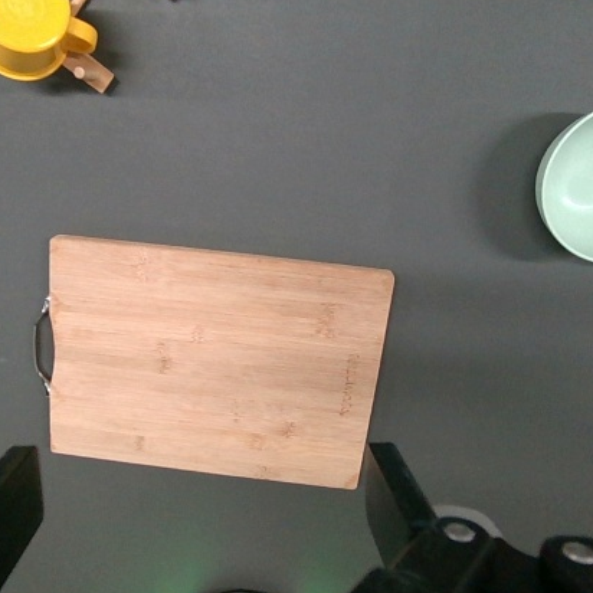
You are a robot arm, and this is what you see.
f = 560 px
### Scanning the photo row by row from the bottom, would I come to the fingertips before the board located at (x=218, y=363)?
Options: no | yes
yes

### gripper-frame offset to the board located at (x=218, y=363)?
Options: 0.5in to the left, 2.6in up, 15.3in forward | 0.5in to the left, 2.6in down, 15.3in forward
0.5in to the left, 2.6in down, 15.3in forward

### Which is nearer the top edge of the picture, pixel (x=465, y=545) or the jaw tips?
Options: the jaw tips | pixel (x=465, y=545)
the jaw tips

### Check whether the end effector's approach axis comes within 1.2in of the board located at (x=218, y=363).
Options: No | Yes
No

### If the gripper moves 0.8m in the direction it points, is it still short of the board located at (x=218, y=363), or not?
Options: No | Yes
No

